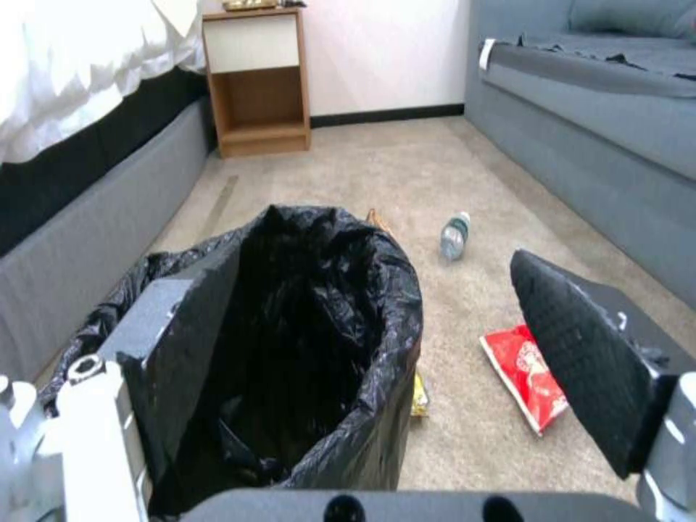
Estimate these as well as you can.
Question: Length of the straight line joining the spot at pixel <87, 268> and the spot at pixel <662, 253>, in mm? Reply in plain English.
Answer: From the spot at pixel <87, 268> to the spot at pixel <662, 253> it is 1247 millimeters.

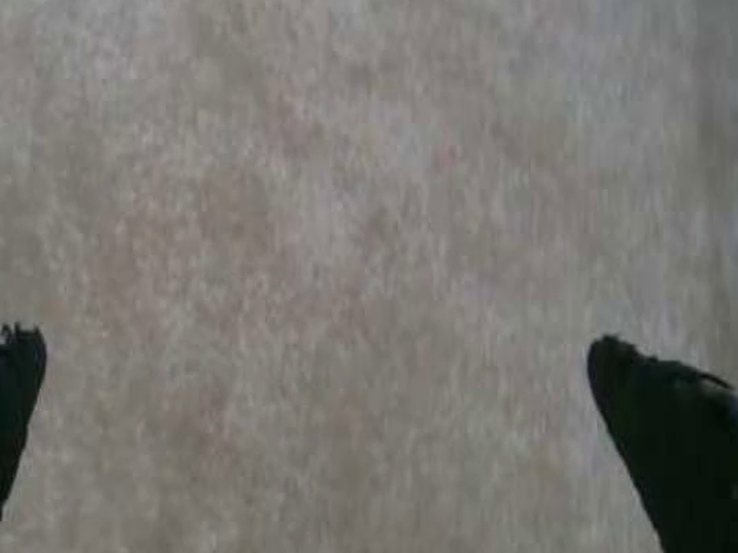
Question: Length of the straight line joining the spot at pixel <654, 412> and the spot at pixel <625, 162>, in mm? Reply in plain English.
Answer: From the spot at pixel <654, 412> to the spot at pixel <625, 162> it is 391 millimeters.

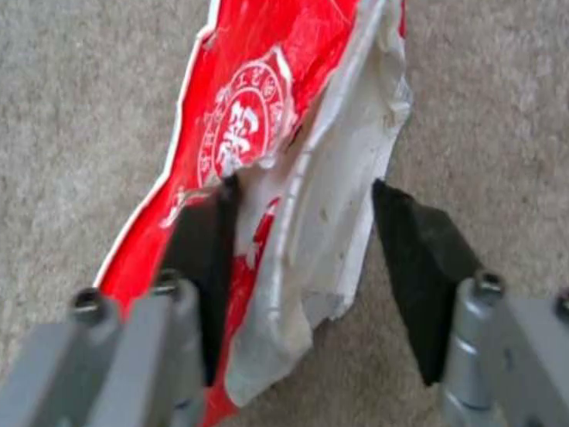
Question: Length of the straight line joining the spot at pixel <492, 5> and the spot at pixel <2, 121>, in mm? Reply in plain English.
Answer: From the spot at pixel <492, 5> to the spot at pixel <2, 121> it is 233 millimeters.

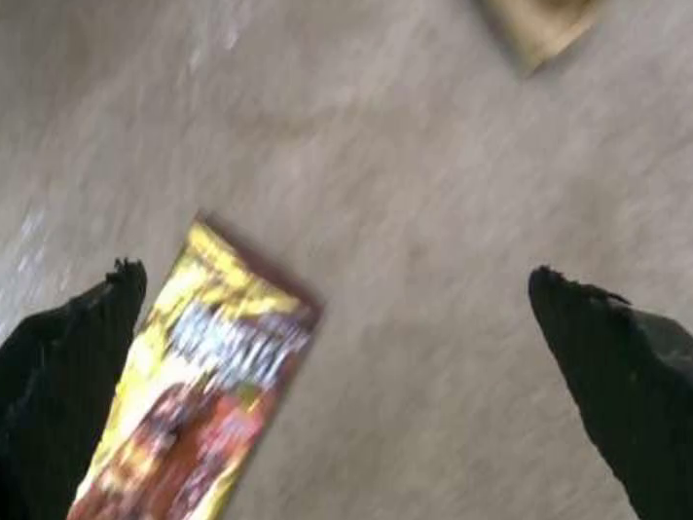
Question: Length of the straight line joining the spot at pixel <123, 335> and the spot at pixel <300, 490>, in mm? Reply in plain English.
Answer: From the spot at pixel <123, 335> to the spot at pixel <300, 490> it is 133 millimeters.

